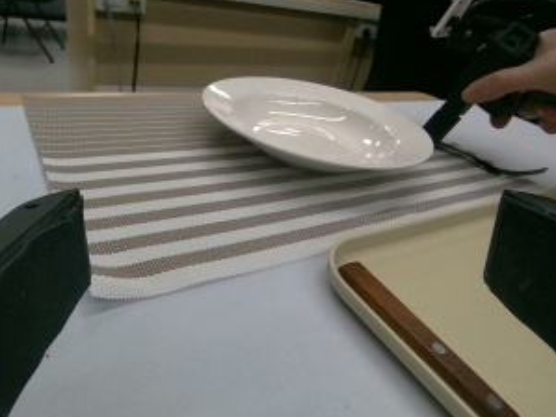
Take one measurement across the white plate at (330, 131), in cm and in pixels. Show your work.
Physical size ≈ 19.6 cm
Opposite edges: (204, 105), (432, 150)
Size in the image = sqrt((432 - 204)^2 + (150 - 105)^2) = 232 px
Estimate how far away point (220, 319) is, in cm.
19.1
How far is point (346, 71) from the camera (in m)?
2.022
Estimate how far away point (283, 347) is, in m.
0.183
